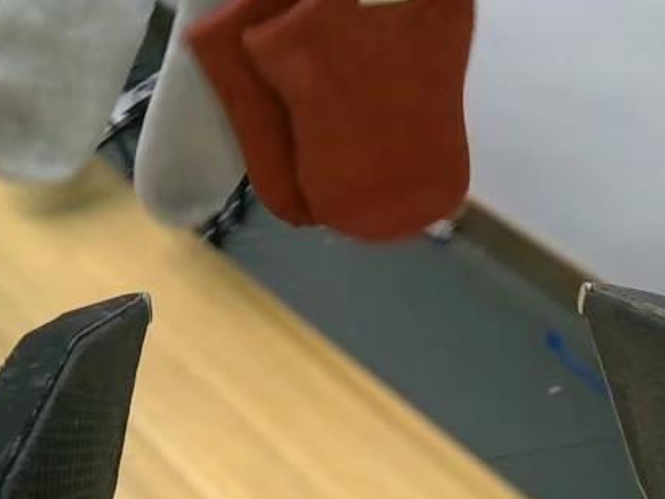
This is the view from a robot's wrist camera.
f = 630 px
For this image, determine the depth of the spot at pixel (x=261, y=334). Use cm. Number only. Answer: 36
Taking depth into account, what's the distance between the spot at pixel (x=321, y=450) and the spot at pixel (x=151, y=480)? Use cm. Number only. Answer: 9
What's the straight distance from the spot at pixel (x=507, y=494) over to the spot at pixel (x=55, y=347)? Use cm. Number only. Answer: 30
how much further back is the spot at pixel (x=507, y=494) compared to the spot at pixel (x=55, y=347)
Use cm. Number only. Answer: 25
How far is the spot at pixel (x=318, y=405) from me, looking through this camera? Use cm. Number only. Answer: 34
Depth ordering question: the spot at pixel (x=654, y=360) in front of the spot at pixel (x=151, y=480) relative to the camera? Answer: Yes
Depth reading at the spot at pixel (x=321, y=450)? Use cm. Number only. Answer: 32
